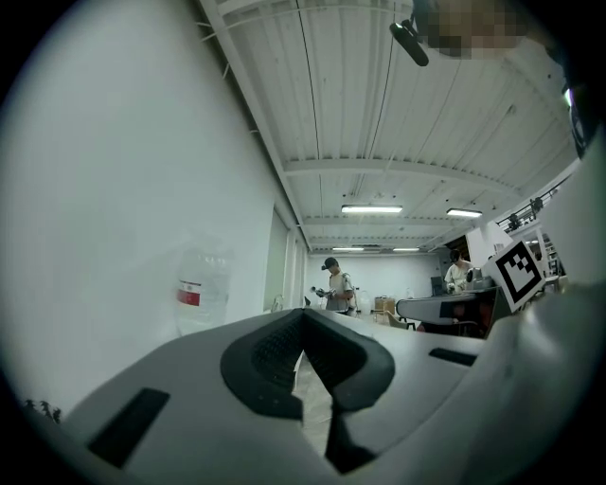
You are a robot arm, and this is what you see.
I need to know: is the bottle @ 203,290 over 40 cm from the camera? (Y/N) Y.
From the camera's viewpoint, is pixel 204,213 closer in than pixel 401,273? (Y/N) Y.
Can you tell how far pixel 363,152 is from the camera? 175 cm.
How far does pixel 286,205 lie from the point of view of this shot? 286 cm.
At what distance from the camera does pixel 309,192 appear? 277 cm.
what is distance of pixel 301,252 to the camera 494 cm.
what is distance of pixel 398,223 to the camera 349 cm.
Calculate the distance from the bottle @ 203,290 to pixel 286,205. 250 cm.
